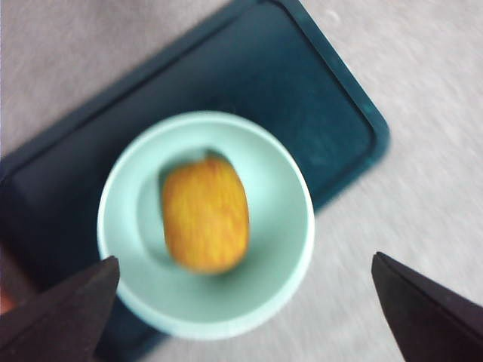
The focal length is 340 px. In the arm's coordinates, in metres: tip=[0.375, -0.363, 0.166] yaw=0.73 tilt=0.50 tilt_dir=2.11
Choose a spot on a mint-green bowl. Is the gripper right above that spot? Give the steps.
Mint-green bowl: at (296, 250)
Where the gripper would land: (234, 247)
Gap right in the image ≈ 0.038 m
Gap up in the image ≈ -0.002 m
Image right, in the arm's axes = (cos(yaw), sin(yaw)) = (cos(0.73), sin(0.73)) = (0.745, 0.667)
Image up, in the arm's axes = (-sin(yaw), cos(yaw)) = (-0.667, 0.745)
Move = gap right × image right + gap up × image up = 0.038 × (0.745, 0.667) + (-0.002) × (-0.667, 0.745) = (0.030, 0.024) m
Target = tip + move = (0.375, -0.363) + (0.030, 0.024) = (0.405, -0.339) m
Length of the move = √(0.030² + 0.024²) = 0.038 m
Lined up (within 0.02 m)? 0.038 ≥ 0.02, so no
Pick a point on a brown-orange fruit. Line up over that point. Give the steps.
Brown-orange fruit: at (205, 213)
Where the gripper would land: (234, 247)
Gap right in the image ≈ -0.017 m
Gap up in the image ≈ 0.021 m
Image right, in the arm's axes = (cos(yaw), sin(yaw)) = (cos(0.73), sin(0.73)) = (0.745, 0.667)
Image up, in the arm's axes = (-sin(yaw), cos(yaw)) = (-0.667, 0.745)
Move = gap right × image right + gap up × image up = -0.017 × (0.745, 0.667) + 0.021 × (-0.667, 0.745) = (-0.027, 0.004) m
Target = tip + move = (0.375, -0.363) + (-0.027, 0.004) = (0.348, -0.359) m
Length of the move = √((-0.027)² + 0.004²) = 0.027 m
Lined up to begin with (within 0.02 m)? 0.027 ≥ 0.02, so no
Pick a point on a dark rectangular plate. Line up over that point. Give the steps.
Dark rectangular plate: at (302, 99)
Where the gripper would land: (234, 247)
Gap right in the image ≈ 0.055 m
Gap up in the image ≈ 0.111 m
Image right, in the arm's axes = (cos(yaw), sin(yaw)) = (cos(0.73), sin(0.73)) = (0.745, 0.667)
Image up, in the arm's axes = (-sin(yaw), cos(yaw)) = (-0.667, 0.745)
Move = gap right × image right + gap up × image up = 0.055 × (0.745, 0.667) + 0.111 × (-0.667, 0.745) = (-0.033, 0.119) m
Target = tip + move = (0.375, -0.363) + (-0.033, 0.119) = (0.342, -0.244) m
Length of the move = √((-0.033)² + 0.119²) = 0.123 m
Lined up to begin with (within 0.02 m)? 0.123 ≥ 0.02, so no
